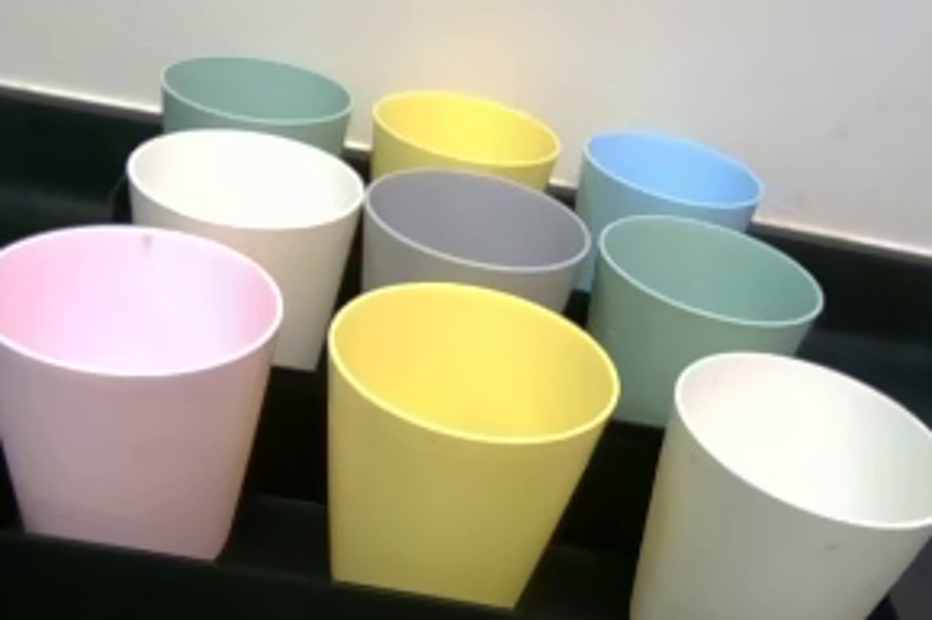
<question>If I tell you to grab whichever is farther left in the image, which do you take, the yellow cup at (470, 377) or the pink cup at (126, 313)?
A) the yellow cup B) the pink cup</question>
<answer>B</answer>
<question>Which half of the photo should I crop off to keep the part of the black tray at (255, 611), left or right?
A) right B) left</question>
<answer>A</answer>
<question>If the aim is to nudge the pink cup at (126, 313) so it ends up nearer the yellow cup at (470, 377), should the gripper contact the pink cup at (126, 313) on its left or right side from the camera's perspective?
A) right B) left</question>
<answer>B</answer>
